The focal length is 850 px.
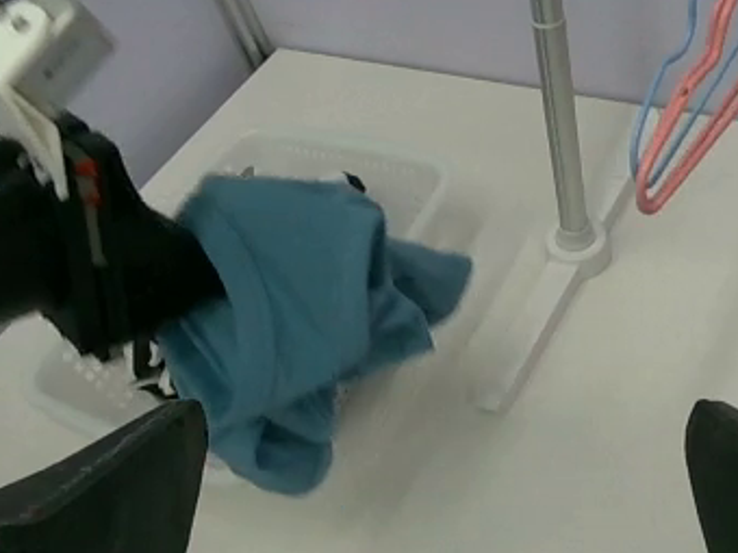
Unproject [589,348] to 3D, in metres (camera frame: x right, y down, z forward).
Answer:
(0.185, 0.060, 0.697)

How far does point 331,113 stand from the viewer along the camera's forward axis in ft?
3.372

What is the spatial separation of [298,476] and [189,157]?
663 millimetres

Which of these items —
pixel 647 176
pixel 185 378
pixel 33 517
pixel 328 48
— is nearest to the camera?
pixel 33 517

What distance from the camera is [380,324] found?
0.437 meters

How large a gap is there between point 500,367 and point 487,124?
0.339 m

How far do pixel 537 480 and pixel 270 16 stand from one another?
740mm

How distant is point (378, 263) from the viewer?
427 millimetres

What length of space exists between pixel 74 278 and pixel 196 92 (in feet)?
2.649

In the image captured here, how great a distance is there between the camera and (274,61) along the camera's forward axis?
3.749ft

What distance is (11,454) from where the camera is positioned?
823 mm

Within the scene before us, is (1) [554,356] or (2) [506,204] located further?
(2) [506,204]

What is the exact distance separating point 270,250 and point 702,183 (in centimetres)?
52.0

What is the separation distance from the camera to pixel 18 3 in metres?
0.340

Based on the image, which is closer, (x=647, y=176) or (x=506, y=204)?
(x=647, y=176)

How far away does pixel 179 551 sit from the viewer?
0.453ft

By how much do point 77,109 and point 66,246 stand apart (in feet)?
2.272

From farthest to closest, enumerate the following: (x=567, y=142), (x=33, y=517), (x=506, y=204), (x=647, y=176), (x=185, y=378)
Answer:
(x=506, y=204), (x=647, y=176), (x=567, y=142), (x=185, y=378), (x=33, y=517)

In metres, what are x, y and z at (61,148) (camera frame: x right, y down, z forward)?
(-0.120, -0.050, 0.350)

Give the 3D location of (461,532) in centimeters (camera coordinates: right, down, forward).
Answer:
(6.9, 19.2, 62.6)

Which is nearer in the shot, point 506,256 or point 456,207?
point 506,256

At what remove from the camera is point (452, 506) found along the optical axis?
2.110 feet

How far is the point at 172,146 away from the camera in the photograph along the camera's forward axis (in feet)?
3.695
